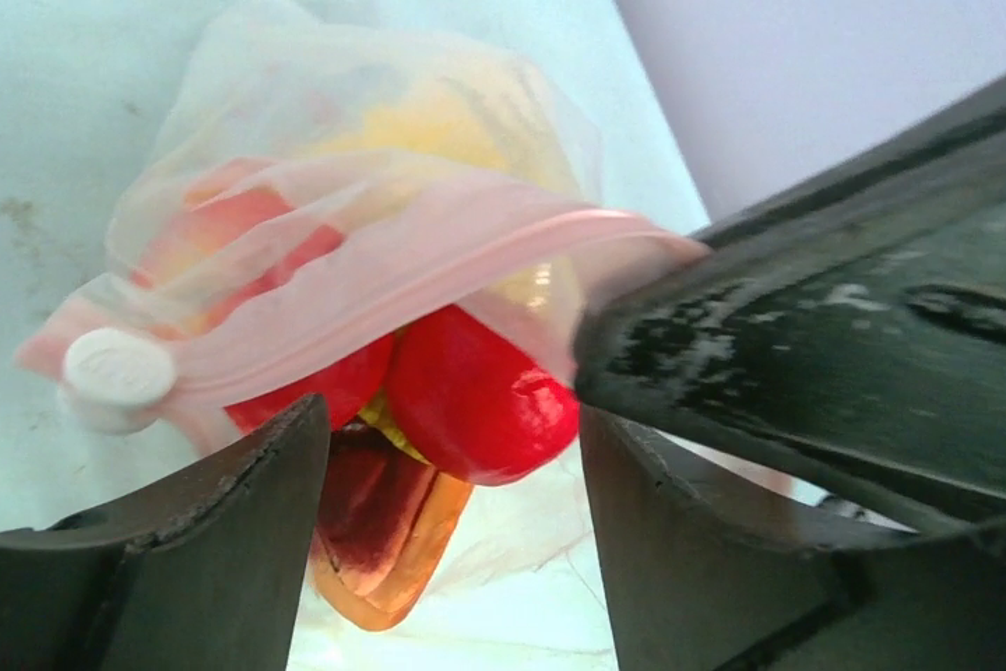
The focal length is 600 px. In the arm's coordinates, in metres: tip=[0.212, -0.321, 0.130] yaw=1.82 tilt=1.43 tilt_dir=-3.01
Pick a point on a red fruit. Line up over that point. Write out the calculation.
Red fruit: at (486, 397)
Where the gripper would land: (254, 500)
Gap right in the picture ≈ 0.016 m
Gap up in the picture ≈ 0.008 m
Picture right, in the arm's axes = (cos(yaw), sin(yaw)) = (cos(1.82), sin(1.82)) = (-0.247, 0.969)
Picture up, in the arm's axes = (-sin(yaw), cos(yaw)) = (-0.969, -0.247)
Move = gap right × picture right + gap up × picture up = 0.016 × (-0.247, 0.969) + 0.008 × (-0.969, -0.247) = (-0.012, 0.014) m
Target = tip + move = (0.212, -0.321) + (-0.012, 0.014) = (0.200, -0.307) m
Length of the move = √((-0.012)² + 0.014²) = 0.018 m
Lined up before moving (within 0.02 m)? 0.018 < 0.02, so yes
